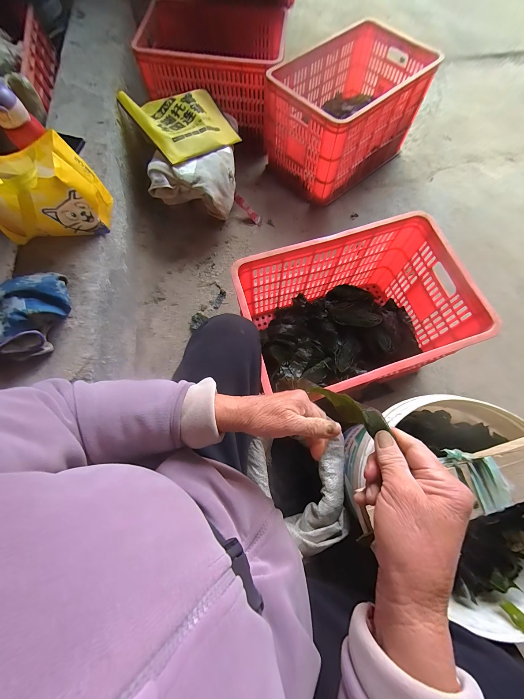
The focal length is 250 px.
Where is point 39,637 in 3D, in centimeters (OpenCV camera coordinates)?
(-8.8, 11.5, 10.1)

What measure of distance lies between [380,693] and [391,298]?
2.854 feet

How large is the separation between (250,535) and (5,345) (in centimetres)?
60.3

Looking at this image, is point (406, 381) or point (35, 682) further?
point (406, 381)

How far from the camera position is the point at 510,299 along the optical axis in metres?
0.84

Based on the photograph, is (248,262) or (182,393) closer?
(182,393)

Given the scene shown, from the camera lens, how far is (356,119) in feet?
2.59

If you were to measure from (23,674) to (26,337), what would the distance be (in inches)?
24.16

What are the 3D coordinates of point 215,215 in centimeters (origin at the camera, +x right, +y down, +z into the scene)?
(-17.8, -50.6, 95.9)

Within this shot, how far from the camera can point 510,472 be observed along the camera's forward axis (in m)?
0.34

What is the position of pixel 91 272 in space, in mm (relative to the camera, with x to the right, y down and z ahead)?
(-427, -194, 637)

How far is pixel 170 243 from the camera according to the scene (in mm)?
988

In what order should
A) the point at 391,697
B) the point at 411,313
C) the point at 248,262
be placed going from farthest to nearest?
the point at 411,313 > the point at 248,262 > the point at 391,697

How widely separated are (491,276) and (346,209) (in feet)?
1.90

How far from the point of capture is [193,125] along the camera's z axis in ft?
2.90

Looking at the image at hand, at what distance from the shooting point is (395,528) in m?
0.18

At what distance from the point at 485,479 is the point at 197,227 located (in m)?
1.09

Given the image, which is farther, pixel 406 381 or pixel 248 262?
pixel 406 381

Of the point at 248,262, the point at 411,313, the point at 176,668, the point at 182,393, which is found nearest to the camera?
the point at 176,668

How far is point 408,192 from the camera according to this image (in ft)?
3.46

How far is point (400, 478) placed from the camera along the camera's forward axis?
0.20 m

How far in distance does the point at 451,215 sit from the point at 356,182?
0.40 meters

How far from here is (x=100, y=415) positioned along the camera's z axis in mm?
269
